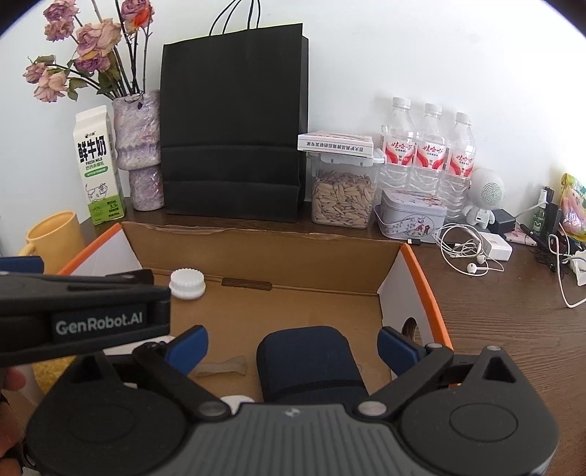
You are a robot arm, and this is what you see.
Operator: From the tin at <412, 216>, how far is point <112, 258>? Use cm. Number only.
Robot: 42.1
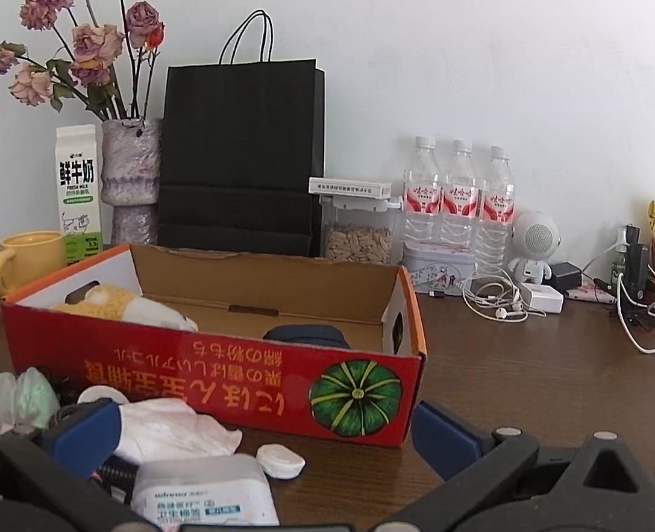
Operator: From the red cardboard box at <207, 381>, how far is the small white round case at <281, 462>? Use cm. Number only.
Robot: 7.7
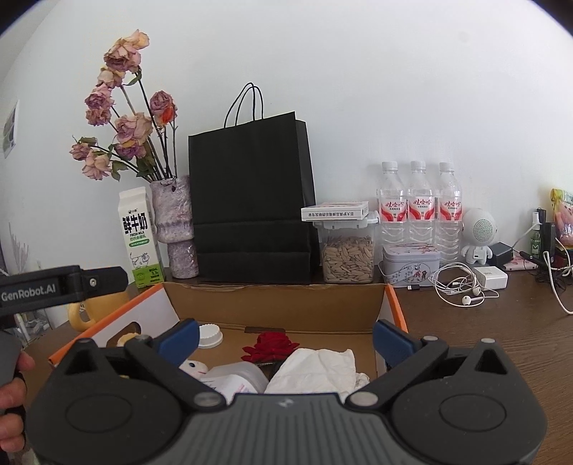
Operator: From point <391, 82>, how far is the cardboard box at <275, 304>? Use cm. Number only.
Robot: 51.6
